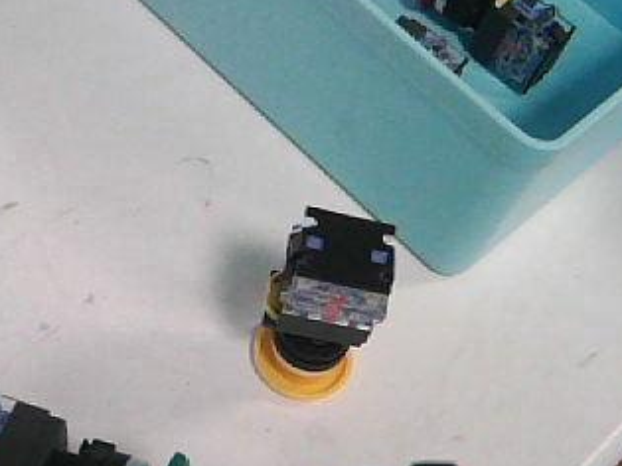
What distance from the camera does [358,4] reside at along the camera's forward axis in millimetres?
354

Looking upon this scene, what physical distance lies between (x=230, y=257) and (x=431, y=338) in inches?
3.49

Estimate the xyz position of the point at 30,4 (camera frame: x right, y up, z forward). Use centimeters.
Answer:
(-12.4, 10.1, 45.5)

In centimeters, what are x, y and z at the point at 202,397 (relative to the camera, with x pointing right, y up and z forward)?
(-3.9, -6.0, 36.1)

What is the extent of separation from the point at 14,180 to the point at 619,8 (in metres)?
0.338

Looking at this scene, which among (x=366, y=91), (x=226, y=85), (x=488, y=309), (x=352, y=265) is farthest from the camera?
(x=226, y=85)

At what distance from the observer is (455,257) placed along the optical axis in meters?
0.401

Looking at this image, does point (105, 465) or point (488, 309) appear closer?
point (105, 465)

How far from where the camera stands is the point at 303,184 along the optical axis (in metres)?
0.430

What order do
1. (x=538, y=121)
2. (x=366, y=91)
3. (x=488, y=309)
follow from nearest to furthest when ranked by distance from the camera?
(x=366, y=91)
(x=488, y=309)
(x=538, y=121)

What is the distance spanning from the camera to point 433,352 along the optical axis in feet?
1.288

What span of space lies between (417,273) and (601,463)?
4.31 inches

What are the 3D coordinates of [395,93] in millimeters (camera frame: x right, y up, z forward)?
(32, 53, 367)

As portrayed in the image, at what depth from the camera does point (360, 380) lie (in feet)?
1.241

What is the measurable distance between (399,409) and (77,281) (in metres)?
0.132

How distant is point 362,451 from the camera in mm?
360

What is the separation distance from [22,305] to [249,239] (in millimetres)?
90

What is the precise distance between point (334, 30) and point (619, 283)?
179 mm

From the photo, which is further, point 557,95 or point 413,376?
point 557,95

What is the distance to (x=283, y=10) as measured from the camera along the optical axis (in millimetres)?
392

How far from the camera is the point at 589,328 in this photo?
0.417 meters

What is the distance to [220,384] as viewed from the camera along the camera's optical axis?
0.366 meters

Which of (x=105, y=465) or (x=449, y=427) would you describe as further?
(x=449, y=427)
